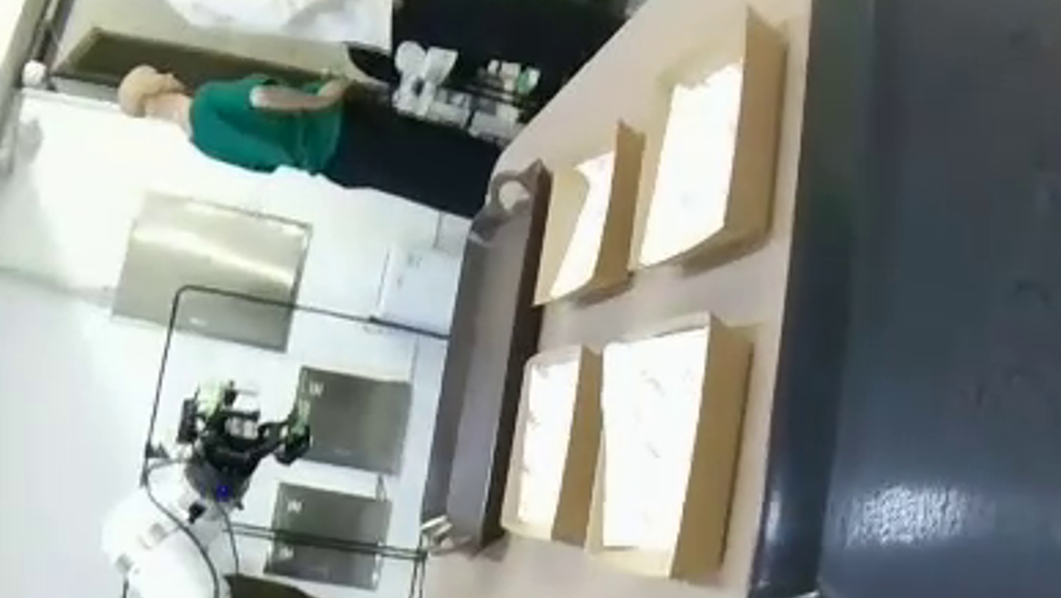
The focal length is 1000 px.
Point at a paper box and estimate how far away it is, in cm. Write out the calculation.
Position in the image: (675, 379)
Edges: (649, 574), (681, 321)
Apparent size = sqrt((681 - 649)^2 + (574 - 321)^2) = 255 px
Actual size: about 14.8 cm
Depth = focal length * actual size / apparent size = 1000 * 14.8 / 255 = 58.0 cm
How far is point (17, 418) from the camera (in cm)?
382.8
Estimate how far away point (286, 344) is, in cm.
413.0
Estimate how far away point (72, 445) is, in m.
3.884
